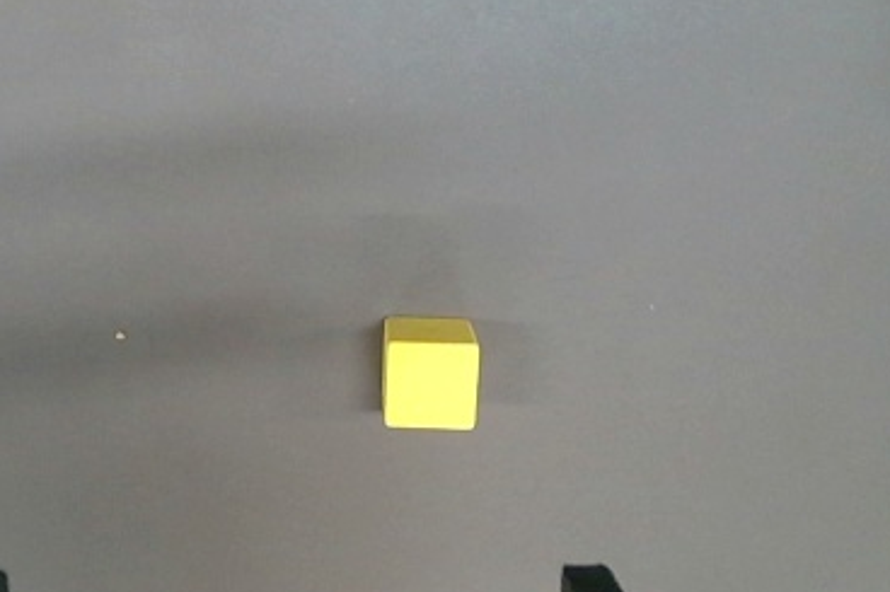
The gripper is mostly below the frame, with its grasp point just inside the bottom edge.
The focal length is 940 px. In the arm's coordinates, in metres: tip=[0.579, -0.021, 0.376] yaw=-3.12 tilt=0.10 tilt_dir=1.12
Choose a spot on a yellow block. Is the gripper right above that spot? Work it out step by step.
Yellow block: at (431, 351)
Going straight down, the gripper lands at: (352, 216)
Error right in the picture ≈ 0.044 m
Error up in the picture ≈ -0.068 m
Picture right, in the arm's axes = (cos(yaw), sin(yaw)) = (cos(-3.12), sin(-3.12)) = (-1.000, -0.022)
Picture up, in the arm's axes = (-sin(yaw), cos(yaw)) = (0.022, -1.000)
Move = error right × picture right + error up × picture up = 0.044 × (-1.000, -0.022) + (-0.068) × (0.022, -1.000) = (-0.045, 0.067) m
New position = tip + move = (0.579, -0.021) + (-0.045, 0.067) = (0.534, 0.046) m
Distance to move = √((-0.045)² + 0.067²) = 0.081 m
Lined up (within 0.02 m)? 0.081 ≥ 0.02, so no
